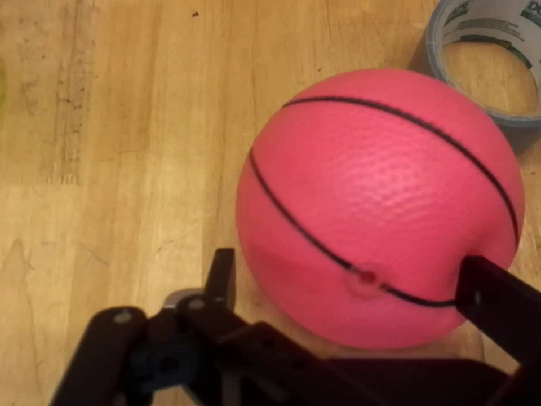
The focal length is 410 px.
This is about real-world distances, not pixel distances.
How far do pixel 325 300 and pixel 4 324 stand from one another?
0.195m

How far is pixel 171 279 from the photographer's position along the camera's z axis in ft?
0.786

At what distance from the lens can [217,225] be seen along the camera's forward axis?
0.809 ft

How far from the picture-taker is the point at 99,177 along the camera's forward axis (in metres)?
0.259

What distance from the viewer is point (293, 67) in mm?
272

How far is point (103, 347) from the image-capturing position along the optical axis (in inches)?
3.73

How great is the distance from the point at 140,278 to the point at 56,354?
6.1cm

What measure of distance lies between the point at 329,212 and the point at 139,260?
143 mm

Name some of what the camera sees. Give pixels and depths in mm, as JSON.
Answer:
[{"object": "ball", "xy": [375, 181], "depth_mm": 139}]

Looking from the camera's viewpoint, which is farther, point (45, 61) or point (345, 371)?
point (45, 61)

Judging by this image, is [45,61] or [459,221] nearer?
[459,221]

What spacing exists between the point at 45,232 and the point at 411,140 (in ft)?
0.717

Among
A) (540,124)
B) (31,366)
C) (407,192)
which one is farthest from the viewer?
(31,366)

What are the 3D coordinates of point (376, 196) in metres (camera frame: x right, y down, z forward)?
(0.036, -0.002, 0.139)

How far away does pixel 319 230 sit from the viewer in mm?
146

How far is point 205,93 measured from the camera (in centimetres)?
27.0

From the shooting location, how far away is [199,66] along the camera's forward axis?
276 millimetres

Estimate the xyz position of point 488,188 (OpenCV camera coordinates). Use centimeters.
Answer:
(7.6, -0.5, 14.4)
